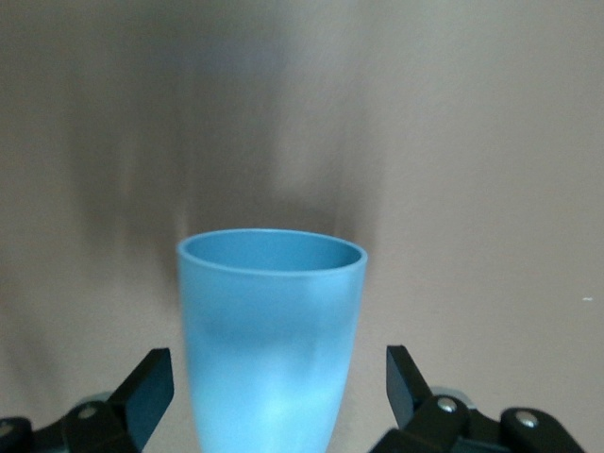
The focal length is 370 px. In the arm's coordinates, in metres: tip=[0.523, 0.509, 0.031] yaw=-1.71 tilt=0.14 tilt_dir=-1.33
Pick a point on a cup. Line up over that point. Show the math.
Cup: at (269, 330)
Where the gripper would land: (280, 360)
Gap right in the image ≈ -0.007 m
Gap up in the image ≈ 0.025 m
Image right, in the arm's axes = (cos(yaw), sin(yaw)) = (cos(-1.71), sin(-1.71)) = (-0.139, -0.990)
Image up, in the arm's axes = (-sin(yaw), cos(yaw)) = (0.990, -0.139)
Move = gap right · image right + gap up · image up = -0.007 · (-0.139, -0.990) + 0.025 · (0.990, -0.139) = (0.026, 0.003) m
Goal = tip + move = (0.523, 0.509) + (0.026, 0.003) = (0.549, 0.512) m
Distance to move = √(0.026² + 0.003²) = 0.026 m
Already lined up (within 0.02 m)? 0.026 ≥ 0.02, so no
